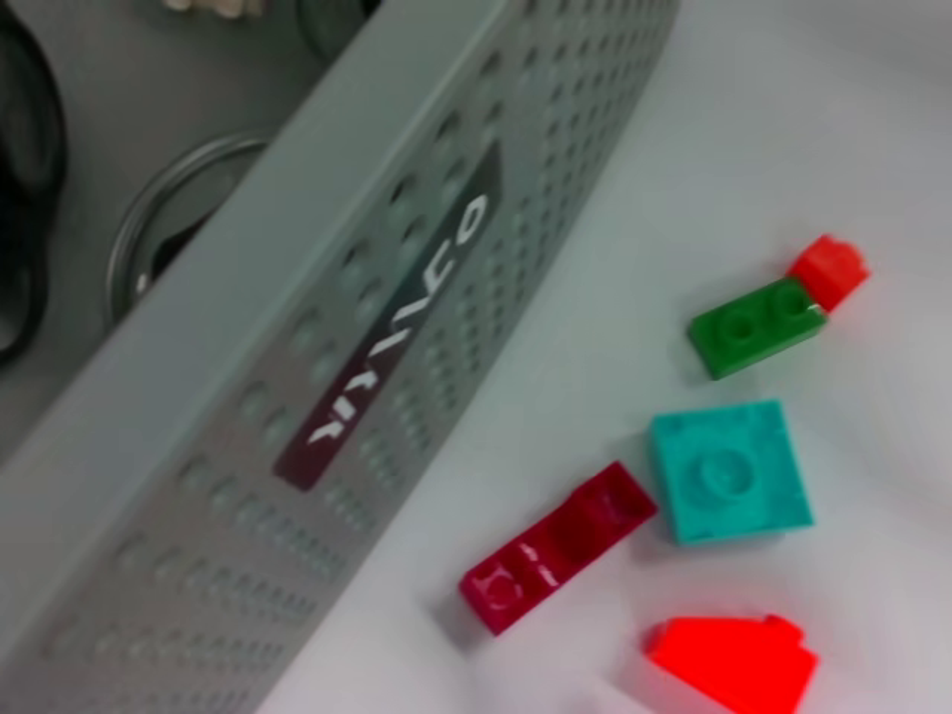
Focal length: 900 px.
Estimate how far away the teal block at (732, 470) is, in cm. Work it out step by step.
True size ~ 3.2 cm
Opposite edges: (662, 483), (795, 460)
Size in pixels = sqrt((795 - 662)**2 + (483 - 460)**2) = 135 px
Distance = focal length * true size / size in pixels = 900 * 3.2 / 135 = 21.3 cm
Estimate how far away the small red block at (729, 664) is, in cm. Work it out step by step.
True size ~ 3.4 cm
Opposite edges: (658, 664), (815, 664)
Size in pixels = 815 - 658 = 157 px
Distance = focal length * true size / size in pixels = 900 * 3.4 / 157 = 19.5 cm
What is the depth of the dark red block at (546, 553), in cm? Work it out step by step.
True size ~ 4.8 cm
Opposite edges: (475, 609), (636, 484)
Size in pixels = sqrt((636 - 475)**2 + (609 - 484)**2) = 204 px
Distance = focal length * true size / size in pixels = 900 * 4.8 / 204 = 21.2 cm
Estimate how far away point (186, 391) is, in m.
0.073
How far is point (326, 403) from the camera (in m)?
0.122
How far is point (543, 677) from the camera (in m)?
0.213
